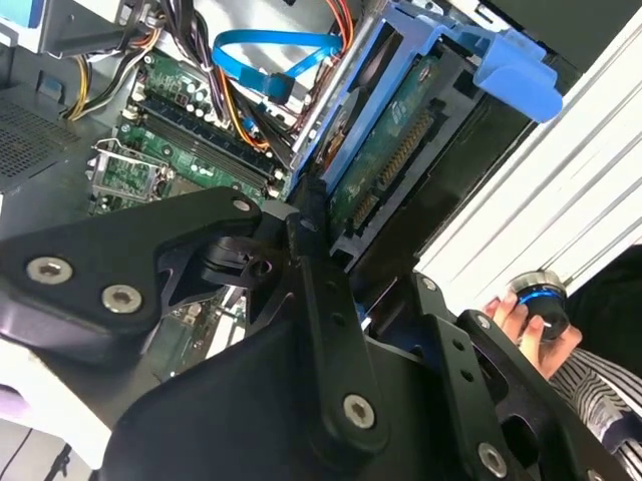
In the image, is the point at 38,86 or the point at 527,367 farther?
the point at 38,86

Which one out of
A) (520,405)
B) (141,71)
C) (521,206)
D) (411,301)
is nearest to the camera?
(520,405)

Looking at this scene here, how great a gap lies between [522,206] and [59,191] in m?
0.459

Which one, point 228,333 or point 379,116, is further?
point 228,333

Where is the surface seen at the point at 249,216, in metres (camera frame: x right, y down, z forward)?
(-0.019, -0.006, 0.106)

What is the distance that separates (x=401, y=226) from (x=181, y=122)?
0.309 metres

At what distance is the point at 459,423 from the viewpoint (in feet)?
0.230

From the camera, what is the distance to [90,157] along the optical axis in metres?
0.375

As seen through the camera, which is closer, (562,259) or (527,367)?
(527,367)

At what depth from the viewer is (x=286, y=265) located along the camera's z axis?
10.3cm

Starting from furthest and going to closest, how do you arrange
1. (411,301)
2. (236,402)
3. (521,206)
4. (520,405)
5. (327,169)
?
(521,206), (327,169), (411,301), (520,405), (236,402)

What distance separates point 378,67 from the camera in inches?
5.90

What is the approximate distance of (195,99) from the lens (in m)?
0.363

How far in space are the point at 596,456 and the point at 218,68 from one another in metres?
0.311

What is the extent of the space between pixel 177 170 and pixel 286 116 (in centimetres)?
14.3

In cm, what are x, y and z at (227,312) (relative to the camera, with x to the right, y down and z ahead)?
(-11.7, 9.4, 50.6)

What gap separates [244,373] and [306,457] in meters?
0.017

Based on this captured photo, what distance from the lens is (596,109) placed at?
1.224 feet

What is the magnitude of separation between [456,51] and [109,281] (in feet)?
0.325

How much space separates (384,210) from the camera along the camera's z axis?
0.114 metres

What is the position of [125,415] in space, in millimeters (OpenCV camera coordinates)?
(-27, 25, 55)

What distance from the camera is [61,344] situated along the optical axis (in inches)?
2.42

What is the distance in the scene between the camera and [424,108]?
0.339 feet
